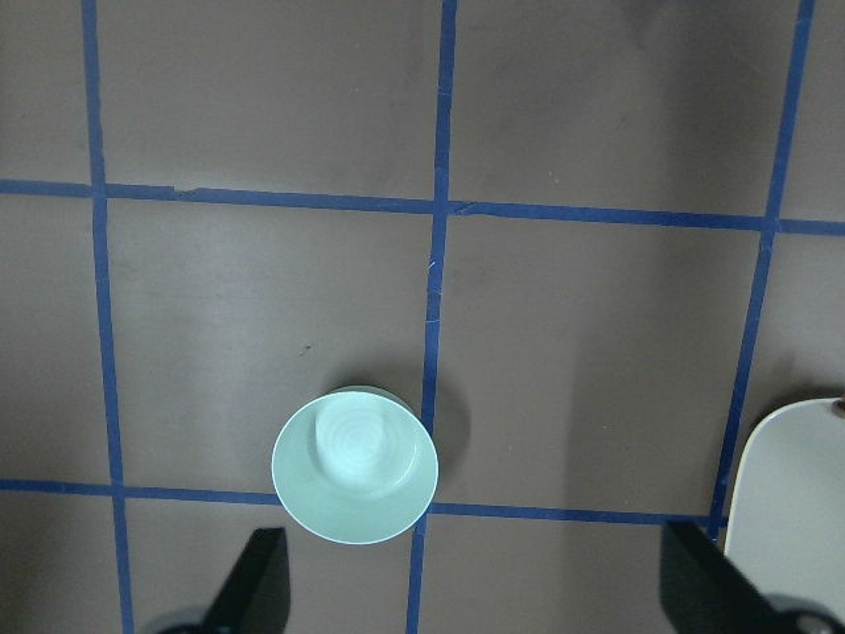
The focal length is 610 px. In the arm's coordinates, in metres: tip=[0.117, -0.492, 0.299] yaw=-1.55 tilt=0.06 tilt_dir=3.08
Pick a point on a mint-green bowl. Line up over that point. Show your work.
Mint-green bowl: pixel (353, 465)
Going straight down, the gripper lands at: (446, 326)
Offset right in the image ≈ -0.077 m
Offset up in the image ≈ -0.113 m
Image right, in the arm's axes = (cos(yaw), sin(yaw)) = (cos(-1.55), sin(-1.55)) = (0.021, -1.000)
Image up, in the arm's axes = (-sin(yaw), cos(yaw)) = (1.000, 0.021)
Move = offset right × image right + offset up × image up = -0.077 × (0.021, -1.000) + (-0.113) × (1.000, 0.021) = (-0.115, 0.075) m
New position = tip + move = (0.117, -0.492) + (-0.115, 0.075) = (0.002, -0.417) m
Length of the move = √((-0.115)² + 0.075²) = 0.137 m
Lined up already (within 0.02 m)? 0.137 ≥ 0.02, so no
